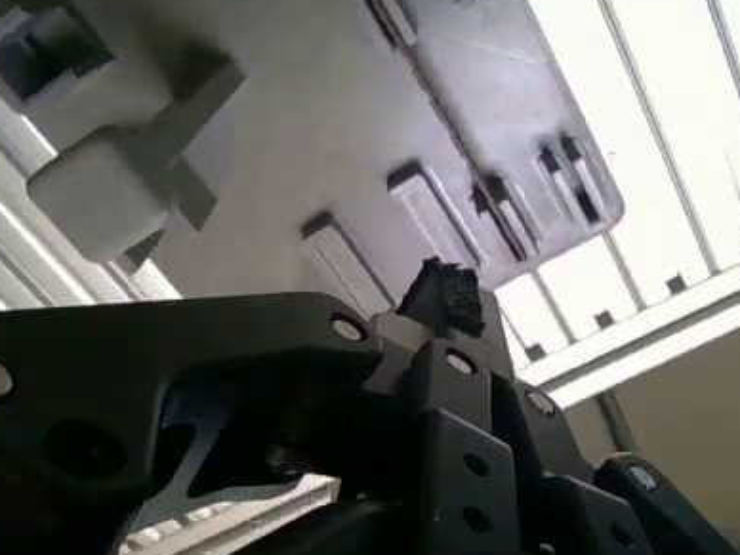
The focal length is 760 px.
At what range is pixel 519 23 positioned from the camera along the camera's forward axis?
1.023 ft

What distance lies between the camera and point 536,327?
386 millimetres

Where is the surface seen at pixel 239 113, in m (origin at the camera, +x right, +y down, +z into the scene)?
(-0.055, -0.070, 0.336)

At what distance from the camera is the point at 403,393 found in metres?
0.109

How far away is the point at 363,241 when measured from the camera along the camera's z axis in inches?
14.16

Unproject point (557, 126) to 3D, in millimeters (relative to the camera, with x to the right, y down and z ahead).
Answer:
(82, -66, 330)

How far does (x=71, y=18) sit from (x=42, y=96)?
0.038m

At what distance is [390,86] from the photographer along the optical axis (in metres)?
0.327

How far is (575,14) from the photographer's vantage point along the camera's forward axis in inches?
12.46

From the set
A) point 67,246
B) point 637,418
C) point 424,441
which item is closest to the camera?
point 424,441

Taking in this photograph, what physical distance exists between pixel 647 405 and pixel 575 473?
4.485ft

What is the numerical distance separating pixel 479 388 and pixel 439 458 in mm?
27

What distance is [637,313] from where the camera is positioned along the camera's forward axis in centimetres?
38.0

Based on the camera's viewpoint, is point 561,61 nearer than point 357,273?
Yes

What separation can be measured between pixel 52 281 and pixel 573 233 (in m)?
0.255

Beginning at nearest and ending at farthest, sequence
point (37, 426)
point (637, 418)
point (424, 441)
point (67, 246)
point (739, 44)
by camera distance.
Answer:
point (37, 426) < point (424, 441) < point (739, 44) < point (67, 246) < point (637, 418)

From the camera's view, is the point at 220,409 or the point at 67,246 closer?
the point at 220,409

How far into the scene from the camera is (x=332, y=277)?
360mm

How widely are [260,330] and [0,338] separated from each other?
0.031 metres

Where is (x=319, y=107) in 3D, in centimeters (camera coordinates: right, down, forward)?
(-2.1, -7.2, 33.2)

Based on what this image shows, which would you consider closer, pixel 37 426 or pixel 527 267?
pixel 37 426

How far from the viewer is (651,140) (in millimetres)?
340

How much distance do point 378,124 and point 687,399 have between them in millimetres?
1212
